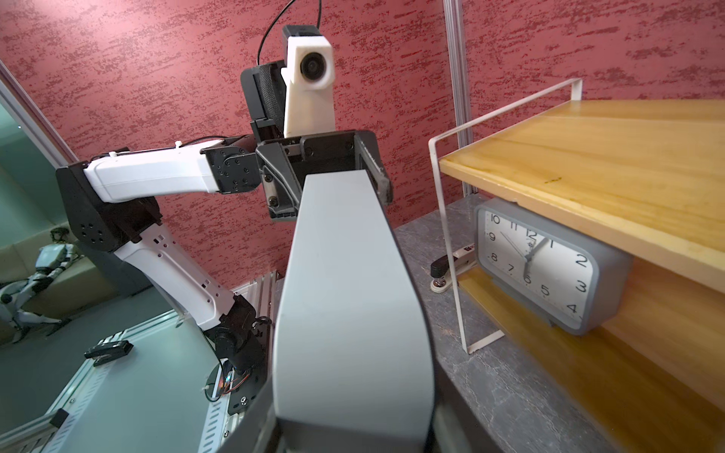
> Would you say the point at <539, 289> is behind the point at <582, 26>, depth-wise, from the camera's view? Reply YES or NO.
NO
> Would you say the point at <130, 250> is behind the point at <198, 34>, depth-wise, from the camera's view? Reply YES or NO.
NO
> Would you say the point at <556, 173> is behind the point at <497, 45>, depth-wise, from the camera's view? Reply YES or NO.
NO
